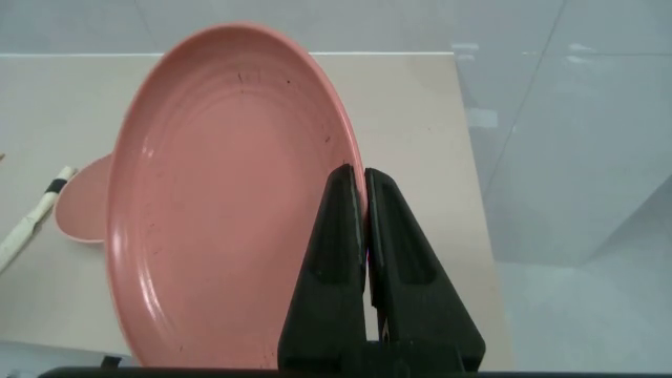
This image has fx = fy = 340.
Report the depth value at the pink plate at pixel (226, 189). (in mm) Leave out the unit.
190
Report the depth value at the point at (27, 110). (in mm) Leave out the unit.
592
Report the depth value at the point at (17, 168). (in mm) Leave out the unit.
499
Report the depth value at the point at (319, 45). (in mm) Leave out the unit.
617
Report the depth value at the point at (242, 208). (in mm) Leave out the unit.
184
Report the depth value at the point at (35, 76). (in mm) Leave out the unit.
672
